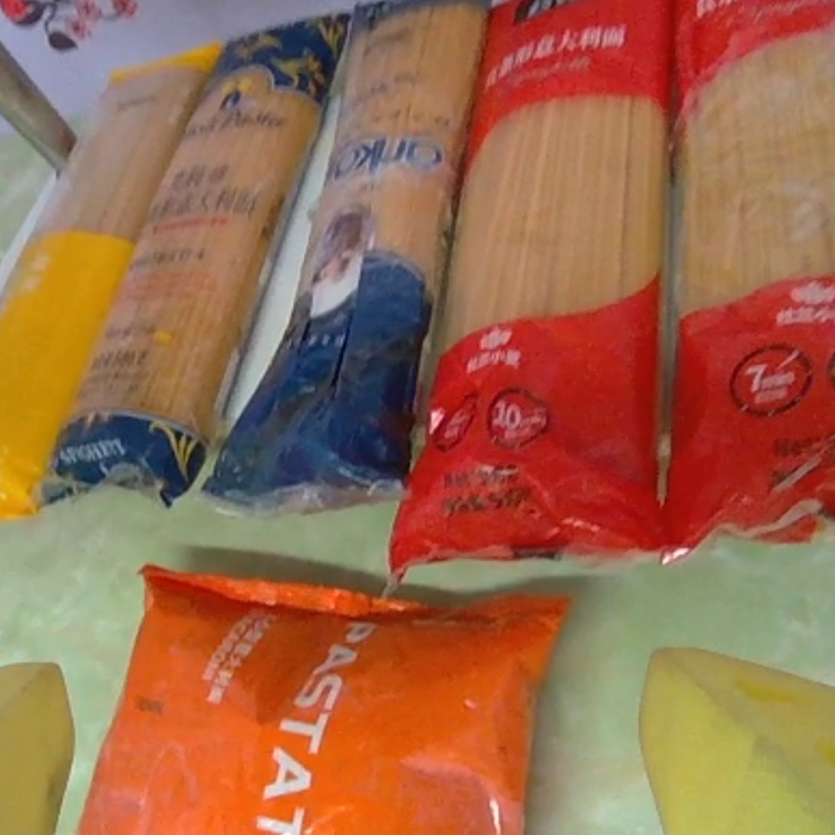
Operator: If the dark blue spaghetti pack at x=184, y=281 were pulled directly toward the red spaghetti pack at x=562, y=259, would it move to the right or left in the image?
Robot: right
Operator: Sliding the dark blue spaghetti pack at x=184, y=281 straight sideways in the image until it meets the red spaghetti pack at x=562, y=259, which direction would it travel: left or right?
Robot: right
